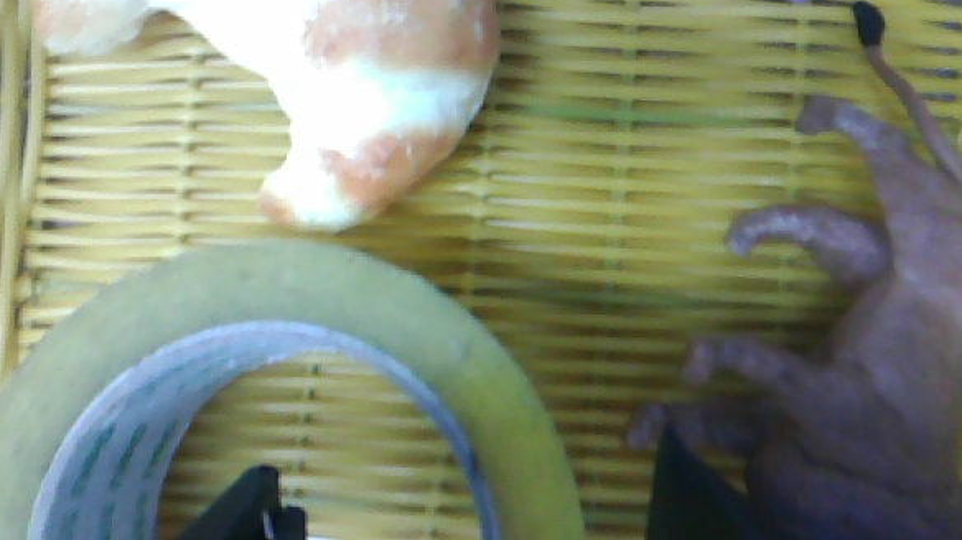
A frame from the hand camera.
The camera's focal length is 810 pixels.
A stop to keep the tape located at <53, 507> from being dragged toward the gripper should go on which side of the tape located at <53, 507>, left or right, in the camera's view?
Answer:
Right.
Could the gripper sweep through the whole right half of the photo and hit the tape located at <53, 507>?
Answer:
No.
